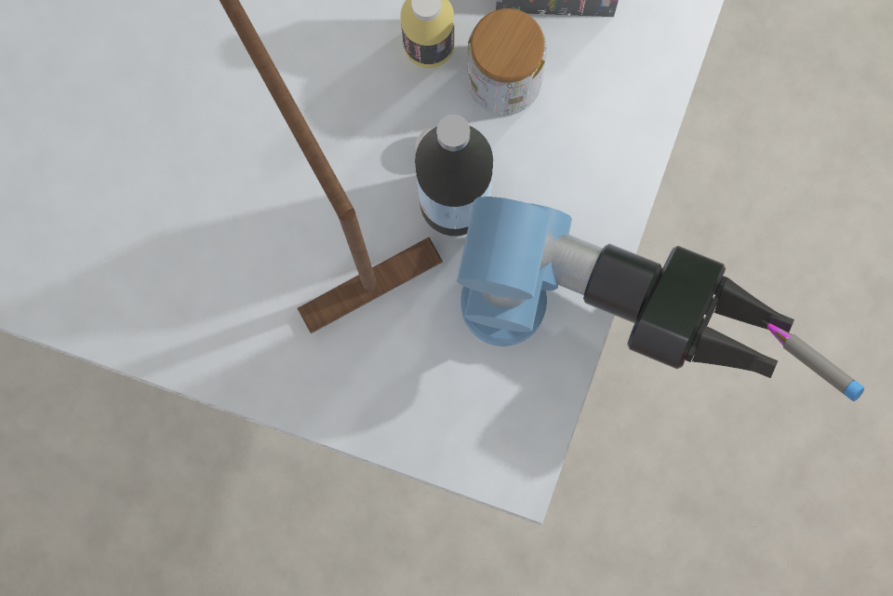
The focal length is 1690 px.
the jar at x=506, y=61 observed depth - 1.71m
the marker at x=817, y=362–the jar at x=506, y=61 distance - 0.43m
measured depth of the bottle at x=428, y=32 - 1.74m
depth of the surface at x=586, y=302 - 1.72m
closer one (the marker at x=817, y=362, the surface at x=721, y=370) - The marker at x=817, y=362
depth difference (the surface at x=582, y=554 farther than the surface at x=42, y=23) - 0.58m
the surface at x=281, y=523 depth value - 2.45m
